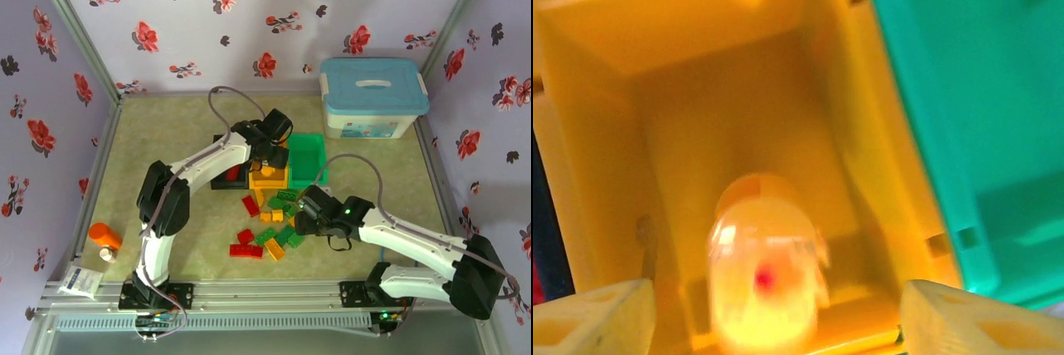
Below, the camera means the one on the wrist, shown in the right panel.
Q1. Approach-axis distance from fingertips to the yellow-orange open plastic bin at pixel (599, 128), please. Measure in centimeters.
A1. Approx. 6.1 cm.

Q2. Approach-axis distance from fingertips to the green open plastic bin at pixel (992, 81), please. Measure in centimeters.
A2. Approx. 12.7 cm.

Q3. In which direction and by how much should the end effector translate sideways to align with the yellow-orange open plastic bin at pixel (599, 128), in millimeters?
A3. My estimate is 71 mm left.

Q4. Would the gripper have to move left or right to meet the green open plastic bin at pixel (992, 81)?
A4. Going by the photo, right.

